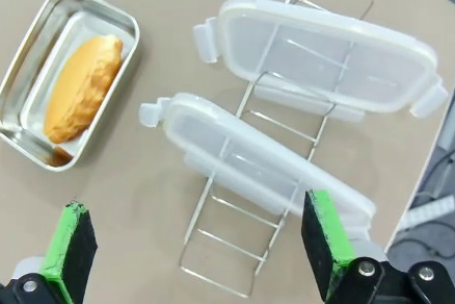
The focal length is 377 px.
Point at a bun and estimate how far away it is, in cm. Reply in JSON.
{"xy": [84, 88], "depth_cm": 40.0}
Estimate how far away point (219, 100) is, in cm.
42.9
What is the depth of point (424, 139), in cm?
39.5
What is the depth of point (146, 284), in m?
0.406
